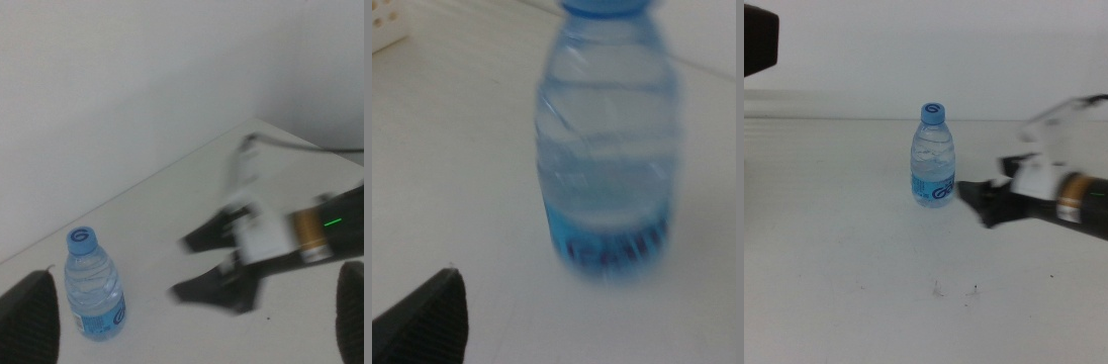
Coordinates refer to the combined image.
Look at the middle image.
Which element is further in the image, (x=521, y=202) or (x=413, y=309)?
(x=521, y=202)

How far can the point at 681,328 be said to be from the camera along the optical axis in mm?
240

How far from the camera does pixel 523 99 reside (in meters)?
0.380

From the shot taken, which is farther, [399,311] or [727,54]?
[727,54]

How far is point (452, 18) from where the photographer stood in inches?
19.46

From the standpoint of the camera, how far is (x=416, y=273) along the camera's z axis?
267mm

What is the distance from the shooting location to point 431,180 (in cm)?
31.9

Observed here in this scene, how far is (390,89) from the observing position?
408 mm

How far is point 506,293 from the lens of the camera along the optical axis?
0.258 metres

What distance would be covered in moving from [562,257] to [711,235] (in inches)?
3.70

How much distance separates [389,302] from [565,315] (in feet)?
0.319

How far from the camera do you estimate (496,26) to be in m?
0.476

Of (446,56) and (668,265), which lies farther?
(446,56)

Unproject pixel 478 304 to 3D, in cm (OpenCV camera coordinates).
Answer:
(-4.1, 6.7, 25.5)

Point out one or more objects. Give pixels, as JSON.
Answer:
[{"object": "bottle", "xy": [606, 152]}]

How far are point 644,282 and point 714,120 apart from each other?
163mm

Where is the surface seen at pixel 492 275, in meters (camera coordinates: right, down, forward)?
(-0.035, 0.054, 0.267)

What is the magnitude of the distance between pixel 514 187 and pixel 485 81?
0.136m
